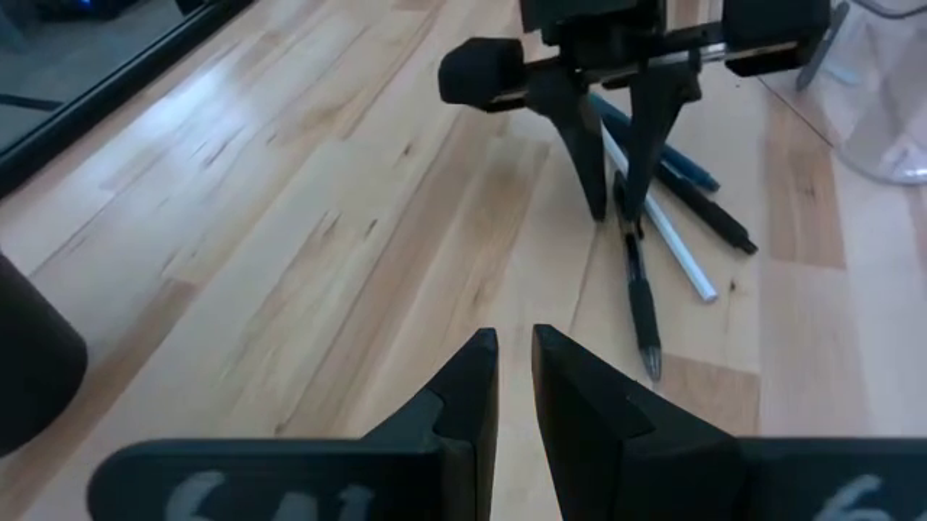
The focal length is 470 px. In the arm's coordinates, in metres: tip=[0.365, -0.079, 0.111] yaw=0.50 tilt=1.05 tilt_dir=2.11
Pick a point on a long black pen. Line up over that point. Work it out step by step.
Long black pen: pixel (639, 287)
Where the gripper would land: (511, 489)
Error right in the picture ≈ 0.074 m
Error up in the picture ≈ 0.095 m
Picture right, in the arm's axes = (cos(yaw), sin(yaw)) = (cos(0.50), sin(0.50)) = (0.878, 0.479)
Picture up, in the arm's axes = (-sin(yaw), cos(yaw)) = (-0.479, 0.878)
Move = error right × picture right + error up × picture up = 0.074 × (0.878, 0.479) + 0.095 × (-0.479, 0.878) = (0.019, 0.119) m
Goal = tip + move = (0.365, -0.079) + (0.019, 0.119) = (0.384, 0.040) m
Length of the move = √(0.019² + 0.119²) = 0.121 m
Lined up before the move (within 0.02 m)? 0.121 ≥ 0.02, so no
